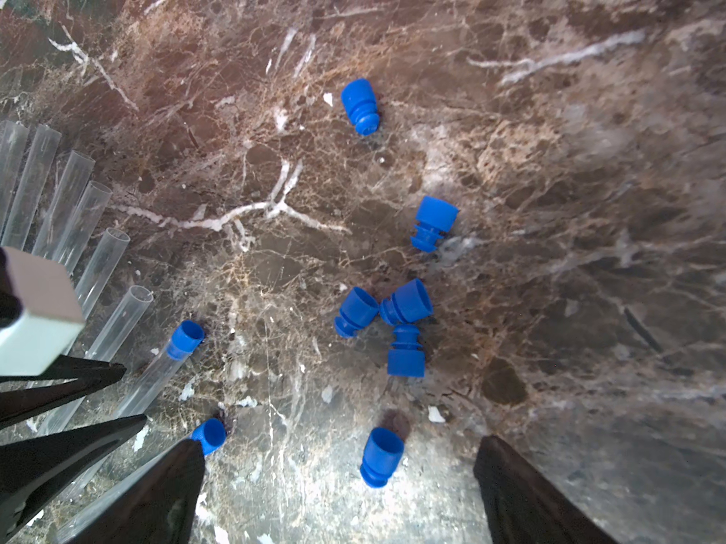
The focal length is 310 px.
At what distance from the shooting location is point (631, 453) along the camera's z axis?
0.12 metres

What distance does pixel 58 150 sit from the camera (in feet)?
0.81

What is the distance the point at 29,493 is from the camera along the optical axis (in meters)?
0.12

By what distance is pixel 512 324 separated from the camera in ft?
0.43

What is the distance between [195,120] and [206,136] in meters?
0.02

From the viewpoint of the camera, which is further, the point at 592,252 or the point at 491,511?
the point at 592,252

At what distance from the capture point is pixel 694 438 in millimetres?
111

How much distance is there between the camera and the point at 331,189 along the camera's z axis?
0.16 m

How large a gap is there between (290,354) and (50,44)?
37.0 centimetres

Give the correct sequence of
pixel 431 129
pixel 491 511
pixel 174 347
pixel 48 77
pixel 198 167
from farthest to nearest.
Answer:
pixel 48 77 > pixel 198 167 > pixel 174 347 > pixel 431 129 > pixel 491 511

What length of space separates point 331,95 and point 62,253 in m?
0.25

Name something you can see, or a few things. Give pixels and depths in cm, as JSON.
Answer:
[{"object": "loose stopper", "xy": [382, 457], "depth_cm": 12.5}]

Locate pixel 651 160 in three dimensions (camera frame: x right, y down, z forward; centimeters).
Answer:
(10.4, -3.8, 12.2)

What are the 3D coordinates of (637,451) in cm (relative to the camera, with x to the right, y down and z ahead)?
(9.5, 5.8, 11.4)

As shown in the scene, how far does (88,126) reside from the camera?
9.25 inches

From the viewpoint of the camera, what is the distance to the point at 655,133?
0.12 metres

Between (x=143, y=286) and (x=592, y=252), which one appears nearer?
(x=592, y=252)

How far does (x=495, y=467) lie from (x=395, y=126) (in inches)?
5.36
